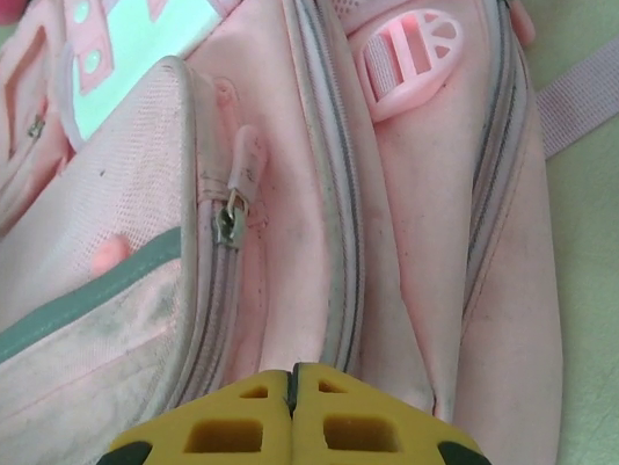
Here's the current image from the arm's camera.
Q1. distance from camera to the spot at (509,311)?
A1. Looks like 6 in.

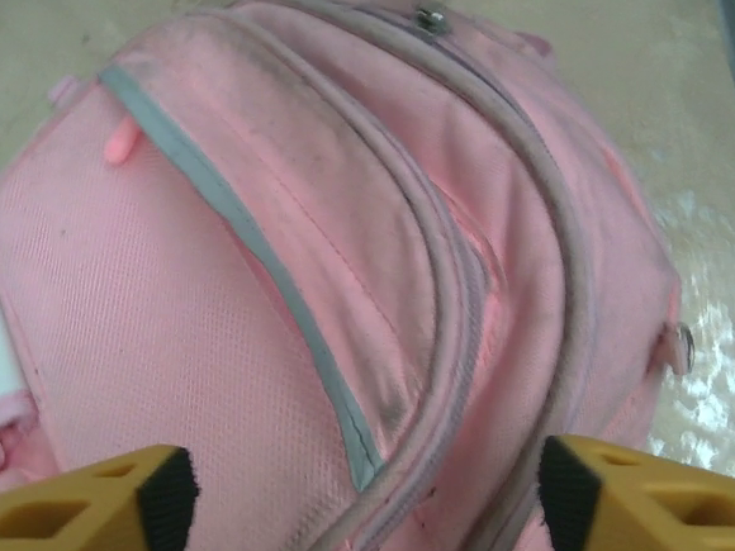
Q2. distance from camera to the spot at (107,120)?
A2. Looks like 8 in.

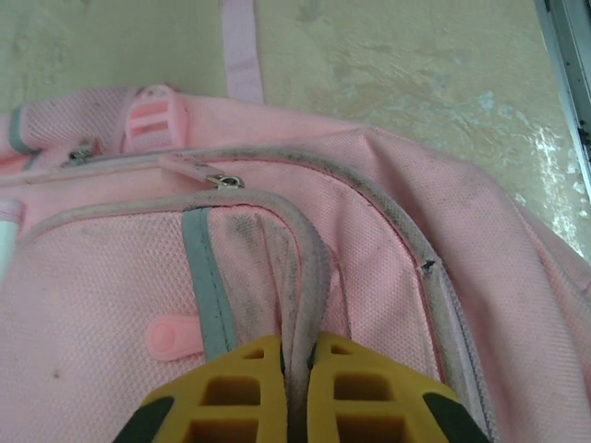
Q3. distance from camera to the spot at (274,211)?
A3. Looks like 4 in.

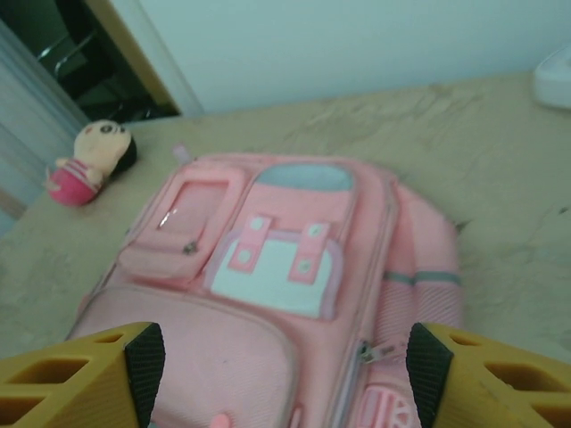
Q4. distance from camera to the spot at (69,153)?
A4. Looks like 33 in.

